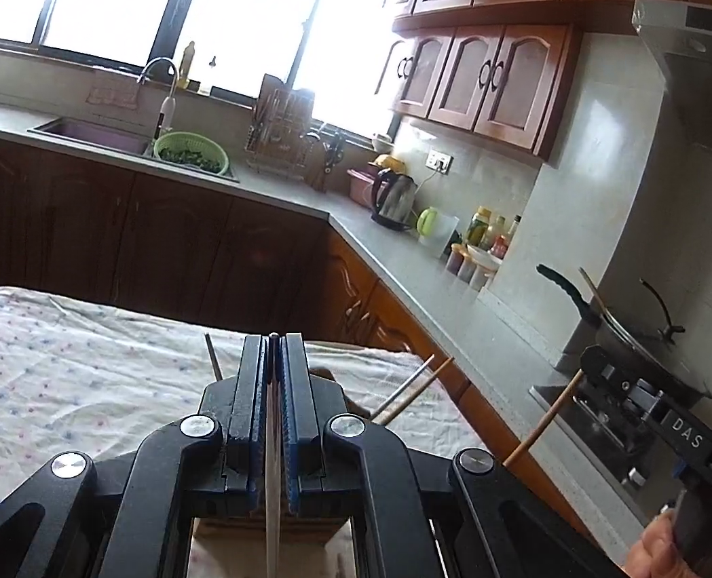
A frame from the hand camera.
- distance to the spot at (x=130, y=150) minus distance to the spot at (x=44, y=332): 93.6 centimetres.
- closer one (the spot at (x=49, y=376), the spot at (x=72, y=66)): The spot at (x=49, y=376).
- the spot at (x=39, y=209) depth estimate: 110.9 centimetres.
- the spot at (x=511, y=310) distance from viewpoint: 115.0 centimetres.
